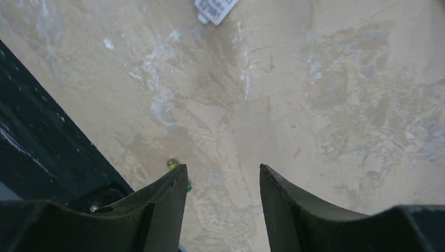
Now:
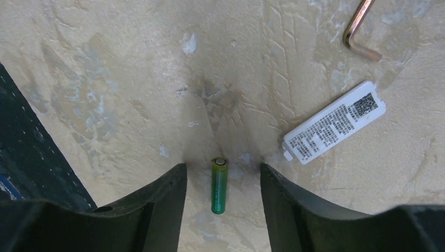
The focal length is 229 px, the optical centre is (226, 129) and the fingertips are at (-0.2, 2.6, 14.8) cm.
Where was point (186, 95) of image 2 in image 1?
out of view
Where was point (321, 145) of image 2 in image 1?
[225, 4]
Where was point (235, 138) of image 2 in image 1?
[161, 17]
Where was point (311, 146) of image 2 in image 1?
[217, 6]
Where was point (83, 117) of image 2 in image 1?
[33, 23]
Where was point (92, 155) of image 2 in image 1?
[51, 62]
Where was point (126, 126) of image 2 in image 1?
[71, 25]
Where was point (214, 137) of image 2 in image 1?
[145, 20]
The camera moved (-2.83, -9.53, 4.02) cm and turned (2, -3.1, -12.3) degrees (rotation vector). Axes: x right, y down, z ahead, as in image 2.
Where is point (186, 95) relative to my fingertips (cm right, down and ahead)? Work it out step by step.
Same point in image 1: out of view, so can't triangulate
Depth ≈ 13.1 cm
Right of the camera = (x − centre x) × depth / focal length = (186 − 226) × 13.1 / 229 = -2.3 cm
Down from the camera = (y − centre y) × depth / focal length = (95 − 129) × 13.1 / 229 = -1.9 cm
From the fingertips = (right, down, depth) − fingertips = (-2.3, -1.9, 13.1) − (-0.2, 2.6, 14.8) = (-2.1, -4.5, -1.7) cm
Between the fingers? no
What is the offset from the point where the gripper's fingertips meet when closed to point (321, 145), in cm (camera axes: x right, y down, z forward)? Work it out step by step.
Same point in image 1: (225, 4)
Lens distortion: small
Corrected for the turn = (225, 4) rotated by (-2, 3.1, 12.3) degrees = (263, 18)
Parallax in y = 18 − 145 = -127 px
Pixels from centre = 18 − 129 = -111 px
Depth = (focal length × move down − pixels from centre × move ahead) / parallax = (229 × (-9.53) − (-111) × 4.02) / (-127) = (-2182.37 − (-446.22)) / (-127) = -1736.15 / (-127) = 13.7 cm
Right of the camera = (x − centre x) × depth / focal length = (321 − 226) × 13.7 / 229 = 5.7 cm
Down from the camera = (y − centre y) × depth / focal length = (145 − 129) × 13.7 / 229 = 1.0 cm
From the fingertips = (right, down, depth) − fingertips = (5.7, 1.0, 13.7) − (-0.2, 2.6, 14.8) = (5.9, -1.6, -1.1) cm
Between the fingers? no
